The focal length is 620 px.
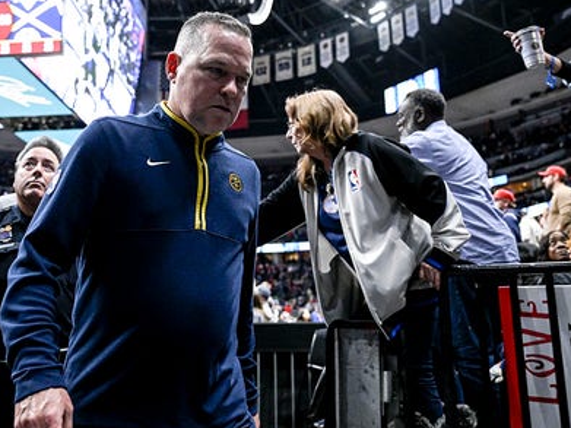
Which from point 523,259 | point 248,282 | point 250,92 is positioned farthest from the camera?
point 250,92

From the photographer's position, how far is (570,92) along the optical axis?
22.8 meters

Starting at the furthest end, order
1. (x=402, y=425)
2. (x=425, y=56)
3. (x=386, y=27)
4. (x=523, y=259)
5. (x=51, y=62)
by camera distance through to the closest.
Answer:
(x=425, y=56)
(x=386, y=27)
(x=51, y=62)
(x=523, y=259)
(x=402, y=425)

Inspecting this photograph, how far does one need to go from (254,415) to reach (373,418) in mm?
908

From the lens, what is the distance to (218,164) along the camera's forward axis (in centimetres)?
166

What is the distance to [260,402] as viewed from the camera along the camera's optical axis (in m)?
4.76

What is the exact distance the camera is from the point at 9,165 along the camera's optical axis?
28.9 meters

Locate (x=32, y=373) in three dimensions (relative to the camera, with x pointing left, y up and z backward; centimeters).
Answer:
(49, -31, -116)

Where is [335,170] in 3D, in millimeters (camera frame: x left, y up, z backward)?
(-211, 189, -2686)

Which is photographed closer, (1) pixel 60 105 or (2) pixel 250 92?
(1) pixel 60 105

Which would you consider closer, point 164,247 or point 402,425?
point 164,247

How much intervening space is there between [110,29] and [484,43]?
53.2 feet

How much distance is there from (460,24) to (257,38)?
7628 millimetres

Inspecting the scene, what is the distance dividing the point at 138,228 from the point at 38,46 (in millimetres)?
7723

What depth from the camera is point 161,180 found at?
148 cm

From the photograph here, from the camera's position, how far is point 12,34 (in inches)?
327

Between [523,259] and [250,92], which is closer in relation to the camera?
[523,259]

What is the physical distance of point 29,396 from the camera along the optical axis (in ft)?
3.75

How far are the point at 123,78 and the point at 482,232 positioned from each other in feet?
29.1

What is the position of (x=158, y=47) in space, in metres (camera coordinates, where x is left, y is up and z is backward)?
(4.90, 6.42, -23.36)

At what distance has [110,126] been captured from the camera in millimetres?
1473

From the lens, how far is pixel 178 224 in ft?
4.77

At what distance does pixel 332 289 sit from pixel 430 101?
123 centimetres
